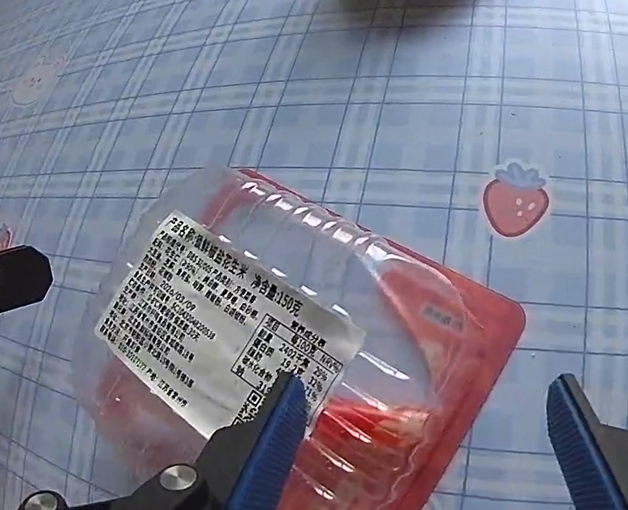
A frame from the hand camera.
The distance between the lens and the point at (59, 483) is 0.20m.
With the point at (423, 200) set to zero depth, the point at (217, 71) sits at 0.07m.
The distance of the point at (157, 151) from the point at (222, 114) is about 0.04m.
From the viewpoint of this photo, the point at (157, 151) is 0.25m away.
